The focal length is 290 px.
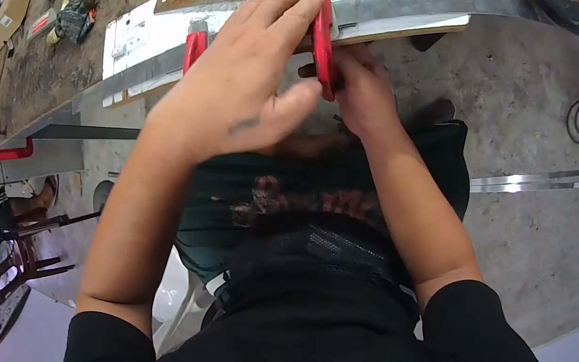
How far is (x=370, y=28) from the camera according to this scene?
22.2 cm

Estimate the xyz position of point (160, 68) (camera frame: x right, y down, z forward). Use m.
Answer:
(-0.142, -0.120, 0.275)

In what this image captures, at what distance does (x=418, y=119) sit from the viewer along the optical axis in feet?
3.03

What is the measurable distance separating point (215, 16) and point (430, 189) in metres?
0.31

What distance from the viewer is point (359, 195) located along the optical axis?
0.44 meters

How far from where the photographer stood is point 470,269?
0.29 meters

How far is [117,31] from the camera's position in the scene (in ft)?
0.97

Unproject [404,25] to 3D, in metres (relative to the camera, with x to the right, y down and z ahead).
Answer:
(0.102, -0.137, 0.214)

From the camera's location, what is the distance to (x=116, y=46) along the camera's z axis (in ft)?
0.97

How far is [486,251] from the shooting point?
942 mm

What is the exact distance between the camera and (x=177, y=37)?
0.891 ft

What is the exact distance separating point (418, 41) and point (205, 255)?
99.3 centimetres

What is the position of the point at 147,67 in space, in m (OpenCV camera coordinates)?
(-0.162, -0.124, 0.277)

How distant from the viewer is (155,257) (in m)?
0.25
